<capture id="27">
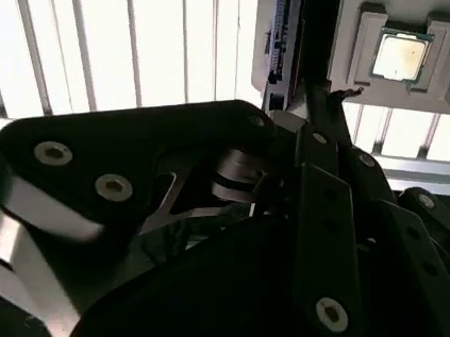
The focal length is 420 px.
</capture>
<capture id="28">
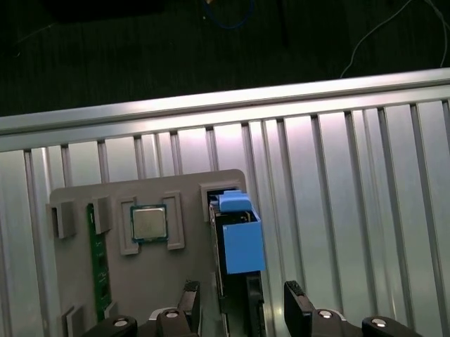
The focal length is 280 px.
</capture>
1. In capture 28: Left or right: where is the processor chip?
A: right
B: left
B
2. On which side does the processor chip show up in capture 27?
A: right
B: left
A
